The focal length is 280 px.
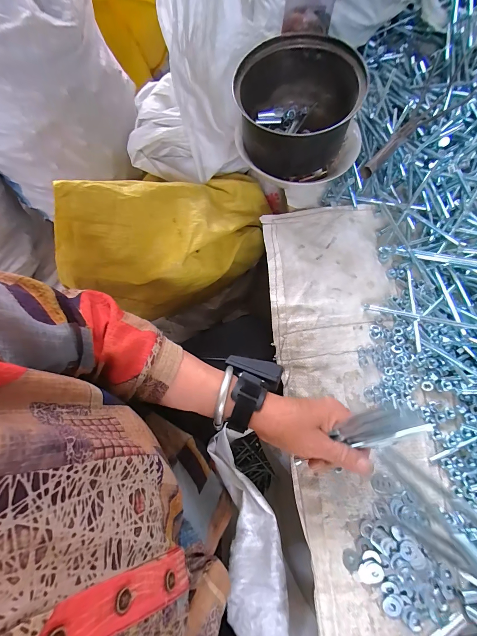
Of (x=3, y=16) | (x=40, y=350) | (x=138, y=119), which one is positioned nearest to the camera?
(x=40, y=350)

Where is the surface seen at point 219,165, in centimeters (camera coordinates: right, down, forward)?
(-3.5, -27.9, 51.4)

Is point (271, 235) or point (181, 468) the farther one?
point (271, 235)

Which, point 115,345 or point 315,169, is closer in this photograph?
point 115,345

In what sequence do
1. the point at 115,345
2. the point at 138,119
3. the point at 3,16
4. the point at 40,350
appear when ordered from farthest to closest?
the point at 138,119 → the point at 3,16 → the point at 115,345 → the point at 40,350

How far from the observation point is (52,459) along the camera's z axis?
178 mm

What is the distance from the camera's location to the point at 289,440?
11.49 inches

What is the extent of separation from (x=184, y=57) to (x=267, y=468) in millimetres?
861

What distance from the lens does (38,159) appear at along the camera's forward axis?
16.72 inches

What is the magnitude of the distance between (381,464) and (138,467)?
286mm

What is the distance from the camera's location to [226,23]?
46.3cm

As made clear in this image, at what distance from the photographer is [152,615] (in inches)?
7.83

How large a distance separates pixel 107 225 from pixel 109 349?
0.631 feet

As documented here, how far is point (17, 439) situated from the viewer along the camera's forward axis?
0.16 m

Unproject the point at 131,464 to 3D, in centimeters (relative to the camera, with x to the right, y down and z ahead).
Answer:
(-8.7, 11.9, 23.0)

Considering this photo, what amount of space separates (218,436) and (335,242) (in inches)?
13.73

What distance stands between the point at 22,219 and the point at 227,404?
574mm

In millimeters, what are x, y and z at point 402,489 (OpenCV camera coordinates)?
(197, 206, 339)

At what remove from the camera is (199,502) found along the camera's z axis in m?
0.36

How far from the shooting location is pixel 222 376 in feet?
1.04

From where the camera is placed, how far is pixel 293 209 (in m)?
0.47

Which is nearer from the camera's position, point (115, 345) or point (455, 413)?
point (115, 345)

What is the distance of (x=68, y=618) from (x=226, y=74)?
2.289 feet
